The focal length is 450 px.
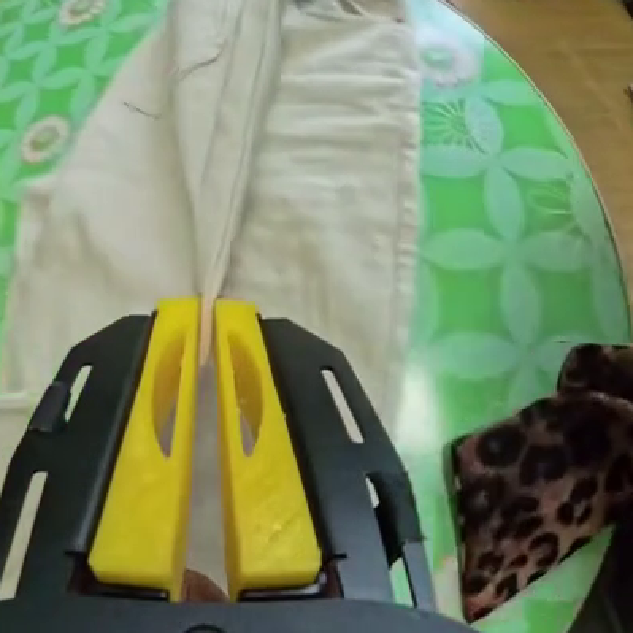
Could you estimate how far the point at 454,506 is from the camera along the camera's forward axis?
12.17 inches

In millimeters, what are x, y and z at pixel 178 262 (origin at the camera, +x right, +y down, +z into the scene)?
(-113, -45, 356)

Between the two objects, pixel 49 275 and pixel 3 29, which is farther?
pixel 3 29

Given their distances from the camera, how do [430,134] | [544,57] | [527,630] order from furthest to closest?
[544,57], [430,134], [527,630]

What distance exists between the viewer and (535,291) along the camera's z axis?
357 mm

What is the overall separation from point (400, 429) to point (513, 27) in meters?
1.060

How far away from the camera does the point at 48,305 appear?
35.2 cm

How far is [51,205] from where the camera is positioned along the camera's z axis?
0.379m

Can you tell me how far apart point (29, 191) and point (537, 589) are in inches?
23.91

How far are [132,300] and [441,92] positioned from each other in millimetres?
354

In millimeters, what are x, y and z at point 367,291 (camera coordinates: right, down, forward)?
(39, -19, 347)

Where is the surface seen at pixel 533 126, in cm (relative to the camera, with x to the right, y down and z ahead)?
(22.5, -18.0, 40.5)

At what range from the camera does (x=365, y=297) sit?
0.345m

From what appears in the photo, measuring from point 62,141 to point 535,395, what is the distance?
0.537m

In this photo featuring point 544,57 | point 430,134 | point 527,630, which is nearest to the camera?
point 527,630

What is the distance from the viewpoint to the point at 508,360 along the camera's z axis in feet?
1.111

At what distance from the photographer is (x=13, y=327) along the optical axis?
1.141 ft

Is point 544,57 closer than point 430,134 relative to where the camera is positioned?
No

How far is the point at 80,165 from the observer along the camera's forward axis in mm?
385

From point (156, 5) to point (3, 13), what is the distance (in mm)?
330

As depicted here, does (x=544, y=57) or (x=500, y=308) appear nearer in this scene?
(x=500, y=308)

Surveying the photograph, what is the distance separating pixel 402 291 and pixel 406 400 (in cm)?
8.3

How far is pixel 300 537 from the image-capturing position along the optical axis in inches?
2.69
